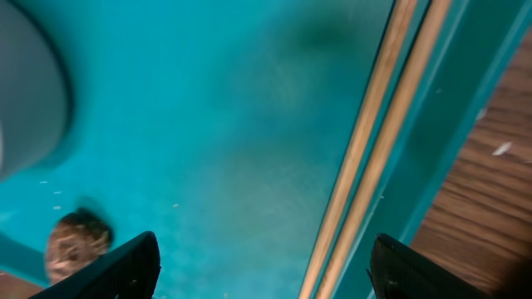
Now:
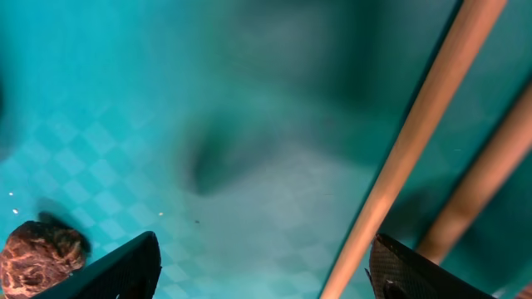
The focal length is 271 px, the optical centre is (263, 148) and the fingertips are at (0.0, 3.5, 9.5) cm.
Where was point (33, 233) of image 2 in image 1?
[74, 222]
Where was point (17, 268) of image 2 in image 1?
[62, 247]
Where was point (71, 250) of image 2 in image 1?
[101, 237]
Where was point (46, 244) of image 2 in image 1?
[85, 230]
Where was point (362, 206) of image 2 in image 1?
[330, 198]
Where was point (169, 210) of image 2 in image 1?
[182, 202]
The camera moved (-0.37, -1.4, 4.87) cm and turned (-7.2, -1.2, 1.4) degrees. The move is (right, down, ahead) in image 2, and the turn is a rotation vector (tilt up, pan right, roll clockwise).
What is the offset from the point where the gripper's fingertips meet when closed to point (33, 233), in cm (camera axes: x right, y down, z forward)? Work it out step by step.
Match in image 1: (74, 222)
Lens distortion: small
With the camera's turn undone = (74, 222) rotated by (7.2, 1.2, -1.4) degrees = (89, 190)
Parallax in x = 89 - 33 = 56 px
Pixels from centre = 89 - 263 = -174 px
Depth = (focal length * move right - pixels from centre * move ahead) / parallax = (271 * (-0.37) - (-174) * 4.87) / 56 = (-100.27 - (-847.38)) / 56 = 747.11 / 56 = 13.3 cm
Right of the camera: about -11.4 cm
Down from the camera: about 4.3 cm
Offset = (right, down, depth) - fingertips = (-11.4, 4.3, 13.3) - (0.0, 3.5, 9.5) = (-11.4, 0.8, 3.8) cm
Between the fingers? no
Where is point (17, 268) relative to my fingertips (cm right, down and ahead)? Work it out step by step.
Match in image 1: (62, 247)
Lens distortion: small
With the camera's turn undone = (62, 247) rotated by (7.2, 1.2, -1.4) degrees = (80, 213)
Parallax in x = 80 - 17 = 63 px
Pixels from centre = 80 - 263 = -183 px
Depth = (focal length * move right - pixels from centre * move ahead) / parallax = (271 * (-0.37) - (-183) * 4.87) / 63 = (-100.27 - (-891.21)) / 63 = 790.94 / 63 = 12.6 cm
Right of the camera: about -11.6 cm
Down from the camera: about 5.7 cm
Offset = (right, down, depth) - fingertips = (-11.6, 5.7, 12.6) - (0.0, 3.5, 9.5) = (-11.6, 2.2, 3.1) cm
Between the fingers? no
